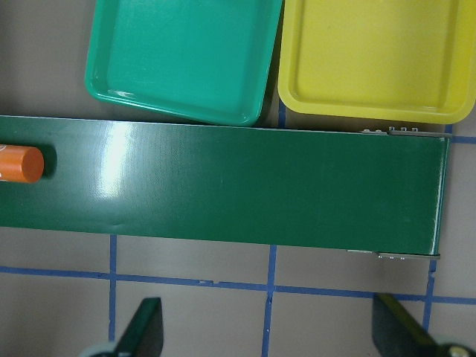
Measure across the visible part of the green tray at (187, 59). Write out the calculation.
Actual size: about 25.2 cm
Edges: (92, 36), (268, 65)
Size in the image = sqrt((268 - 92)^2 + (65 - 36)^2) = 178 px
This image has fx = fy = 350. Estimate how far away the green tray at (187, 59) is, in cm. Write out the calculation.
Distance from the camera = focal length * actual size / size in the image = 350 * 25.2 / 178 = 49.6 cm
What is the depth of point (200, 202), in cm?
44.8
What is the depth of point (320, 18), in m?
0.484
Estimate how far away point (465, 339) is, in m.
0.523
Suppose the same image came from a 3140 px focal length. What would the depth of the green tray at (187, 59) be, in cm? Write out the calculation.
Distance from the camera = focal length * actual size / size in the image = 3140 * 25.2 / 178 = 444.5 cm
